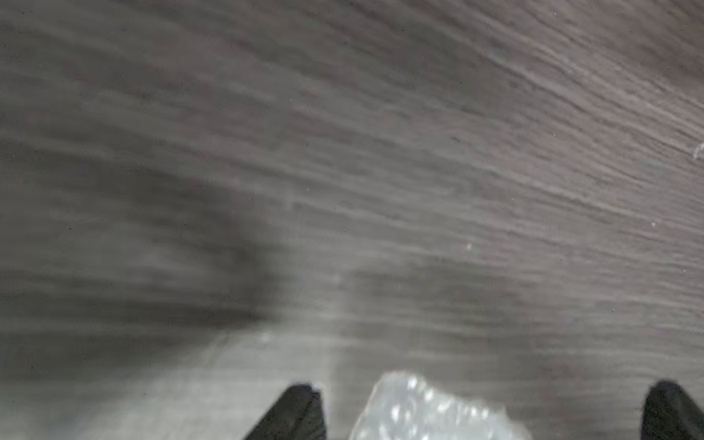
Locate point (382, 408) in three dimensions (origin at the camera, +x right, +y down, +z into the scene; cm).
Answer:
(0.9, 3.9, 13.4)

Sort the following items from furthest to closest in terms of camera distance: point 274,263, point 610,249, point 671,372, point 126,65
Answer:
point 671,372 → point 610,249 → point 274,263 → point 126,65

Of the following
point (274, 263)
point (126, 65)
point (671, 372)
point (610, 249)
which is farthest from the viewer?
point (671, 372)

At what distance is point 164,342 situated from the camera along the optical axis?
0.356 feet

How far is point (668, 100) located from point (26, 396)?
156mm

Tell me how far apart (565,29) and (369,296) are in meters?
0.074

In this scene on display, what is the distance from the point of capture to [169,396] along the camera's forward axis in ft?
0.370

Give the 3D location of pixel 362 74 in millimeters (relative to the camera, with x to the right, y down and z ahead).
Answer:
(2, -27, 104)

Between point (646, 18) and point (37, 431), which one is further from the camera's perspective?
point (646, 18)

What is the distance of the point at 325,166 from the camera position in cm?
10.8

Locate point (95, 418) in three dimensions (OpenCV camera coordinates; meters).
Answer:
(-0.041, 0.029, 0.109)

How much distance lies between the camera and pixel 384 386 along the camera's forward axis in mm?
133

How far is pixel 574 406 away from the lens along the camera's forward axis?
16.6cm

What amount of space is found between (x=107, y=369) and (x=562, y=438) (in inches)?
5.03

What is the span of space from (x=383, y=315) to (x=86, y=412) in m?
0.054

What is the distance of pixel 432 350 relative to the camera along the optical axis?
135 mm

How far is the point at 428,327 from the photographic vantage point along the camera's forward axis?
0.132 metres

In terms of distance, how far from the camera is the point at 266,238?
0.357 feet

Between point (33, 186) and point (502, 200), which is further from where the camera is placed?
point (502, 200)

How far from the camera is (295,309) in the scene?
0.117 meters

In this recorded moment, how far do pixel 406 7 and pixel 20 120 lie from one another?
0.064m

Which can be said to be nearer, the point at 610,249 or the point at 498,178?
the point at 498,178

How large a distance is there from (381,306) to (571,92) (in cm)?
6.7
